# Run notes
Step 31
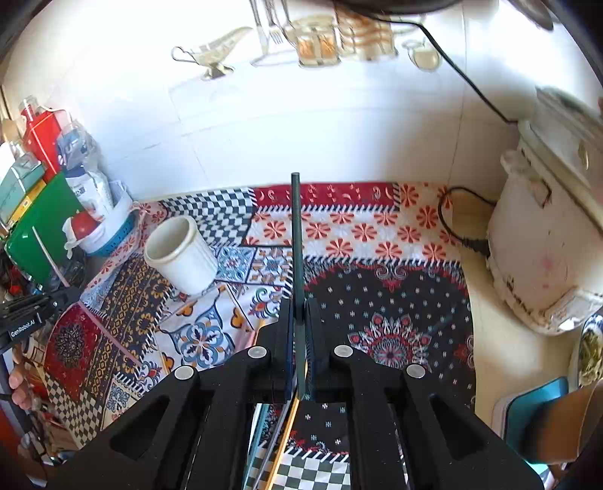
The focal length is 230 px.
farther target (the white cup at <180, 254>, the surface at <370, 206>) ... surface at <370, 206>
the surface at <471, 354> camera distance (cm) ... 19.9
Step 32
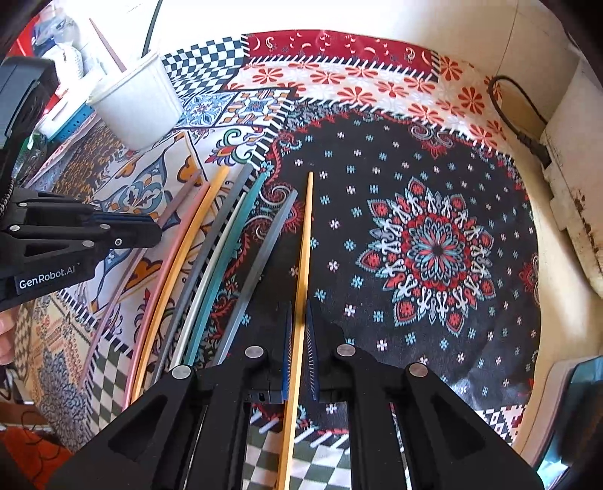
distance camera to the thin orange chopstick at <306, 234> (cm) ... 13.8
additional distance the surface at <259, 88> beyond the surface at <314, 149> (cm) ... 4.7
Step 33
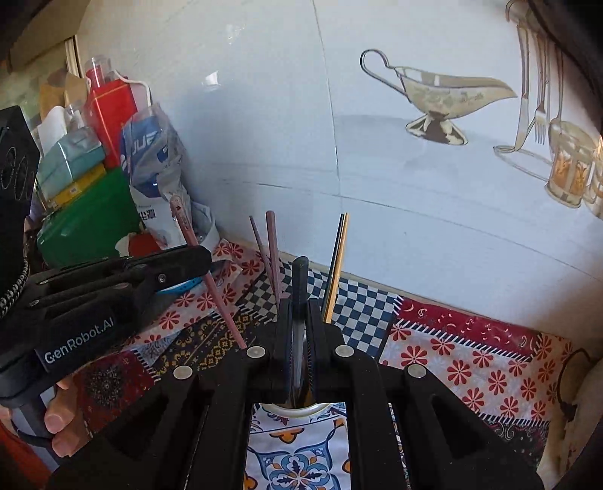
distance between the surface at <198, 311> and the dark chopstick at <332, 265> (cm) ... 25.8
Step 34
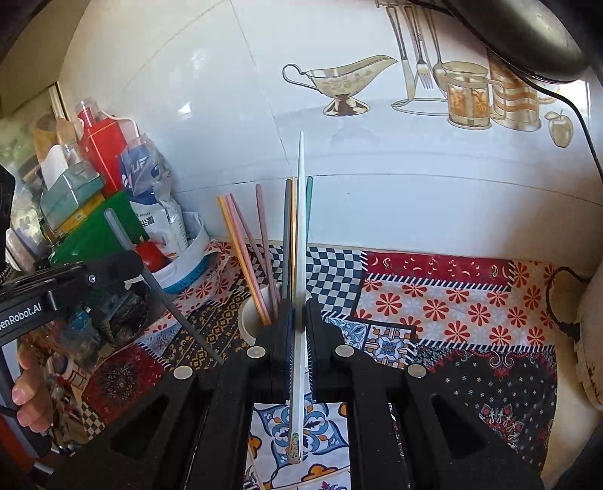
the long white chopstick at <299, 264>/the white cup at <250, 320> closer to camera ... long white chopstick
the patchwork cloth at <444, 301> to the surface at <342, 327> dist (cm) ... 16.0
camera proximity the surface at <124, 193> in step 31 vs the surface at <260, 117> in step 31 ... surface at <260, 117> in step 31
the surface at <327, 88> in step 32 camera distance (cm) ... 19.8
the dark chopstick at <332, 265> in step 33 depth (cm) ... 19.4
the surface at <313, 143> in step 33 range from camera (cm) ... 22.7
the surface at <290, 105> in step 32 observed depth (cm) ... 19.3
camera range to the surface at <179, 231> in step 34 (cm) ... 39.0
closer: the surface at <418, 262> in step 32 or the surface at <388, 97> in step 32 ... surface at <418, 262> in step 32
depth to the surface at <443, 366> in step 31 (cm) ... 20.3
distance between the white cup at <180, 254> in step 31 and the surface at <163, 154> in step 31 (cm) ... 24.8
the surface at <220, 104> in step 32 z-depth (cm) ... 20.7
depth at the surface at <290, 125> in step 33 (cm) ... 22.5
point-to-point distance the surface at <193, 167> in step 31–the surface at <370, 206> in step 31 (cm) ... 33.1
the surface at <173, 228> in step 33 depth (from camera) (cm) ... 30.5
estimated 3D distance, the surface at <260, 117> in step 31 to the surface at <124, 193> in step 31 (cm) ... 36.7
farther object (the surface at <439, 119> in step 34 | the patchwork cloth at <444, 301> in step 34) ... patchwork cloth at <444, 301> in step 34
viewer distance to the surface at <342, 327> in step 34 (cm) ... 31.5
